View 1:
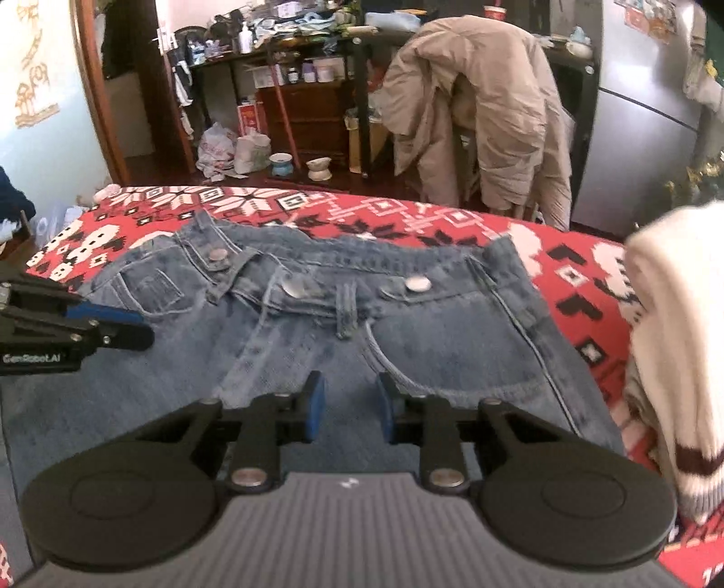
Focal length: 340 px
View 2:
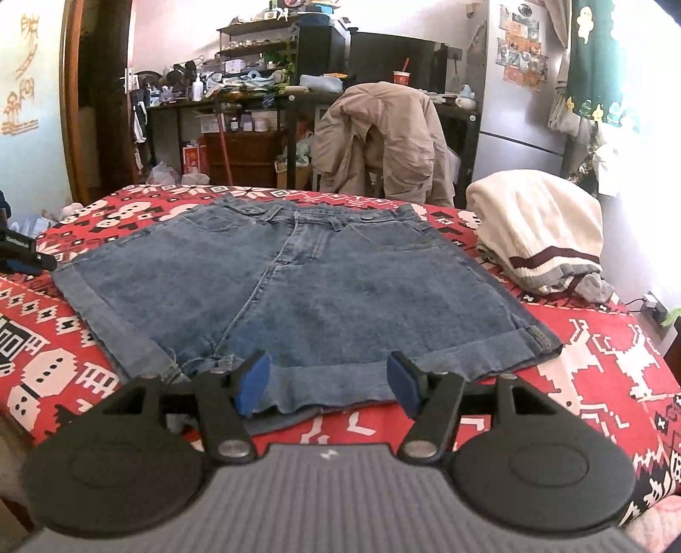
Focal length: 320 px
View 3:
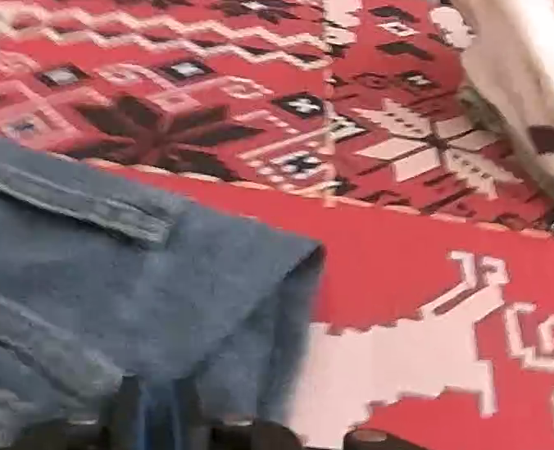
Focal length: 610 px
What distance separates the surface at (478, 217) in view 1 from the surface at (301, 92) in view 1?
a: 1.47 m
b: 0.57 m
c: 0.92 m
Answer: a
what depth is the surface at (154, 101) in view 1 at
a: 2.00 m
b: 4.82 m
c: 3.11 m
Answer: a
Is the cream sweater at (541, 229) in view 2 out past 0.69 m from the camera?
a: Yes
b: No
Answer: b
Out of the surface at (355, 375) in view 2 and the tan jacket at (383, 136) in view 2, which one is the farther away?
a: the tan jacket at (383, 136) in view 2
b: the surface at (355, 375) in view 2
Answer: a
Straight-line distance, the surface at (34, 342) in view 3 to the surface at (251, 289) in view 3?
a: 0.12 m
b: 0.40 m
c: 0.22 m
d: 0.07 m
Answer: d
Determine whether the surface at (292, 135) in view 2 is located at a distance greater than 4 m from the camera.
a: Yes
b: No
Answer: b
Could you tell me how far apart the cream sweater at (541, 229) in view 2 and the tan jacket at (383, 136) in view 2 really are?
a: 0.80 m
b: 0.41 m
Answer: a
